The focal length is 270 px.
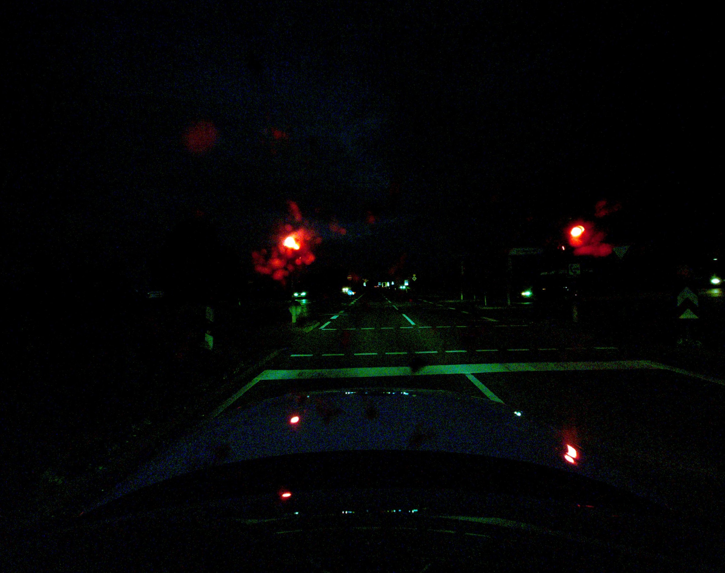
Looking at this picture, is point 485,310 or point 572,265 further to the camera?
point 485,310

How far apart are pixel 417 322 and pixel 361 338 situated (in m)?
3.92

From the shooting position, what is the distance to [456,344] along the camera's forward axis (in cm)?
685

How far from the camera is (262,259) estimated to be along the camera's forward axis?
35.6 metres

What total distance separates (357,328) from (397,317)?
363cm

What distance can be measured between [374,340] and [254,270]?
105ft

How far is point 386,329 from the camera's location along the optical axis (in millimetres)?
9701

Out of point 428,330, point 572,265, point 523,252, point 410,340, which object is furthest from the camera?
point 523,252

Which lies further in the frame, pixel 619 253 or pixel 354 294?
pixel 354 294

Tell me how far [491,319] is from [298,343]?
8.73 m

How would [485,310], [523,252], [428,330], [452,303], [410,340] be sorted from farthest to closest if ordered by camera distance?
[452,303] > [523,252] > [485,310] > [428,330] > [410,340]

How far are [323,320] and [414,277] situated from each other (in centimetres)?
3481

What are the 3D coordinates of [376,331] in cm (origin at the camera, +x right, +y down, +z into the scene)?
(31, 157, 936)

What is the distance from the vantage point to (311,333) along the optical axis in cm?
892

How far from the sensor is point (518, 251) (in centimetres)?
1759

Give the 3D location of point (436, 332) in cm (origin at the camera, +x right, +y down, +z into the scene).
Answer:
(220, 150, 865)

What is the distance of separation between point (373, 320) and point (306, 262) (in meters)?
3.83

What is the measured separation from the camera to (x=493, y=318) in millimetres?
12341

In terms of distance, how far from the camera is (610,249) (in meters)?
10.4

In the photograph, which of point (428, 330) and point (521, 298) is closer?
point (428, 330)

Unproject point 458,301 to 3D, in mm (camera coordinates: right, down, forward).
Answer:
(8296, 1526, 24764)

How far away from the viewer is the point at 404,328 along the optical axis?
9.61 meters

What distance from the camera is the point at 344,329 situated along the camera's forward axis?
9.70m
